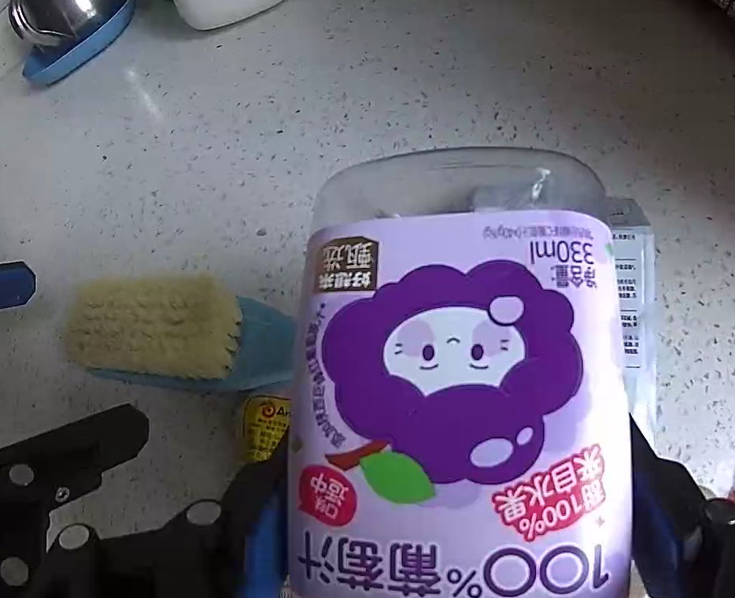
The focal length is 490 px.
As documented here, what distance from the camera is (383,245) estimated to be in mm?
84

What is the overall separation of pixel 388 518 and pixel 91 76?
0.388m

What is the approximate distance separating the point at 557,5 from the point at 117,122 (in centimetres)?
27.7

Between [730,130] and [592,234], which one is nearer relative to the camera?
[592,234]

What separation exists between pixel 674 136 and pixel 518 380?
172mm

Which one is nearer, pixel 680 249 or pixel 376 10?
pixel 680 249

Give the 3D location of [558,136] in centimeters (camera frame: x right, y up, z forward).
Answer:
(7.9, 7.0, 18.3)

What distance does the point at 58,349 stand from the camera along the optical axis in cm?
20.6

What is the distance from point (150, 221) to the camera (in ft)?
0.719

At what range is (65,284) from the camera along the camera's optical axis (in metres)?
0.221

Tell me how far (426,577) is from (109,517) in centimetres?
16.7

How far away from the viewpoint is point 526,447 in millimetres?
66

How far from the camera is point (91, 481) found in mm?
98

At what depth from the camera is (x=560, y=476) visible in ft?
0.206

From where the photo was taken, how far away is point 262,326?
0.159 meters

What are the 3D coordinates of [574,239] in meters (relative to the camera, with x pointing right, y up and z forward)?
(0.035, 0.010, 0.074)

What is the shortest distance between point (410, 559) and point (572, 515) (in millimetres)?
25

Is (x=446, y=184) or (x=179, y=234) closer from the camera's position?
(x=446, y=184)

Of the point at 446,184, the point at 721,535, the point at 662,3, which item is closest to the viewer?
the point at 721,535

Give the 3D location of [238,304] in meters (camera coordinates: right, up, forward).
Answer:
(-0.044, -0.002, 0.160)

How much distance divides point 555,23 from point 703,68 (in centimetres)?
8.5

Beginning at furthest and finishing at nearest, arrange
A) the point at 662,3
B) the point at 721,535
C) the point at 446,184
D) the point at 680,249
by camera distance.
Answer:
the point at 662,3 → the point at 680,249 → the point at 446,184 → the point at 721,535

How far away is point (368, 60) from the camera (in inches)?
8.94
